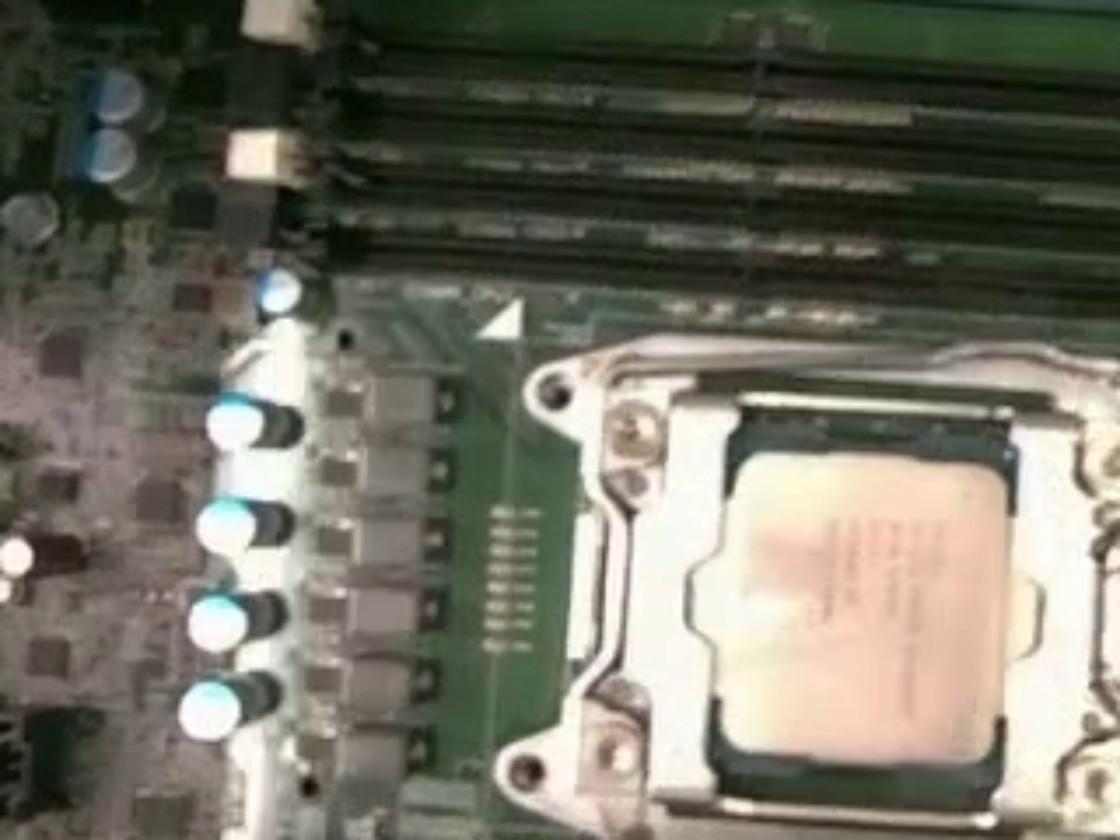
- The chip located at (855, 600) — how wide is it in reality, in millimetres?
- 45 mm
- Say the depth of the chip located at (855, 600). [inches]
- 7.7 in
